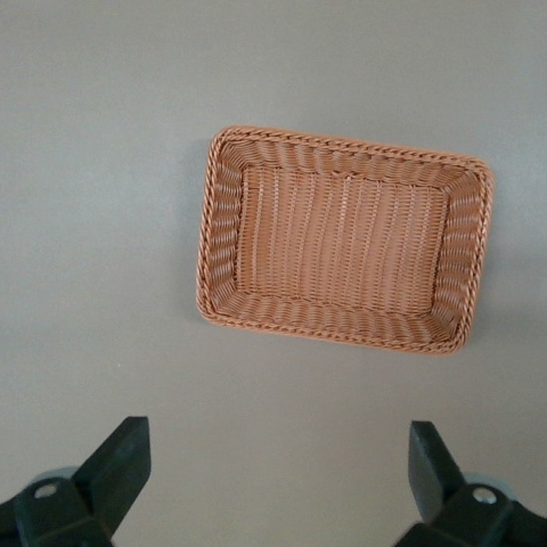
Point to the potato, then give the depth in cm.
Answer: I don't see the potato anywhere in the frame.
Is the brown basket located at (214, 227) on the left or right of the gripper as seen in the photo?
Answer: Left
